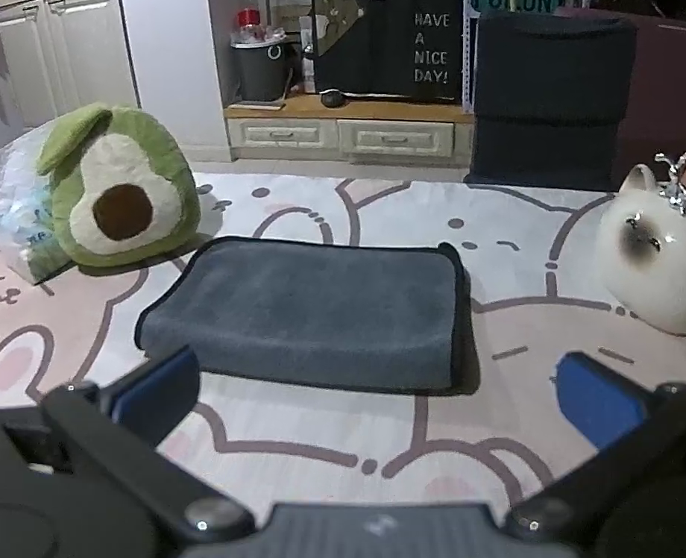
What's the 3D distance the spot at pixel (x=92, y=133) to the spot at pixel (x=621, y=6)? About 187.6 centimetres.
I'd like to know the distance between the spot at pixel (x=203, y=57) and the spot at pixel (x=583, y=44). About 163.4 centimetres.
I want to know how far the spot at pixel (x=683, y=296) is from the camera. About 44.4 centimetres.
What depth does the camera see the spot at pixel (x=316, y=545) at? About 5.5 centimetres.
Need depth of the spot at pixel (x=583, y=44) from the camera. About 109.6 centimetres.
